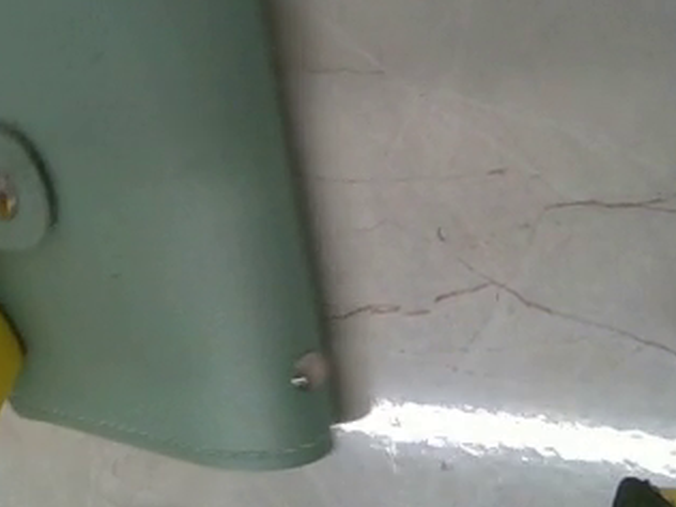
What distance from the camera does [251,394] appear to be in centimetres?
14.3

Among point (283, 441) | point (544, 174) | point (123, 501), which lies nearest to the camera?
point (544, 174)

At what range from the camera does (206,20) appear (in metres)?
0.126

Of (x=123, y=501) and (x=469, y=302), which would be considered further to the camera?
(x=123, y=501)

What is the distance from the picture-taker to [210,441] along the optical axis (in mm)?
150

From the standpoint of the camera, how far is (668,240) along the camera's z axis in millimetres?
117

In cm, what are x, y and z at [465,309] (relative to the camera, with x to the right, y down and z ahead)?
(2.0, 0.9, 13.5)

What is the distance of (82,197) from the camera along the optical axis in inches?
5.67

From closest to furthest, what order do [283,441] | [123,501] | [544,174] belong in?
[544,174] < [283,441] < [123,501]

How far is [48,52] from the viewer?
0.136 metres

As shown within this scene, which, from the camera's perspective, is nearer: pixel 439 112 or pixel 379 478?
pixel 439 112

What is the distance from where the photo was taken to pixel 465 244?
0.431 feet

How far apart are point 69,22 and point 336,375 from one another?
75mm

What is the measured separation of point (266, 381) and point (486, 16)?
2.68 inches

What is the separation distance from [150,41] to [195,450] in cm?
7.4

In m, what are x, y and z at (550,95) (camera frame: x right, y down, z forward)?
(0.029, -0.022, 0.119)

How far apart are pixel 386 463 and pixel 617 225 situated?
0.059 metres

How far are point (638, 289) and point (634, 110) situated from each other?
0.082ft

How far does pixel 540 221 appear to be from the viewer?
125mm

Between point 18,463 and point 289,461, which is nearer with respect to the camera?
point 289,461

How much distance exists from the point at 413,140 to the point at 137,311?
0.057m

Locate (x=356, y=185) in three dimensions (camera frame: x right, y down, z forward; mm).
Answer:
(3, -11, 137)

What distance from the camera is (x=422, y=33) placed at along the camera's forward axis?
0.409ft
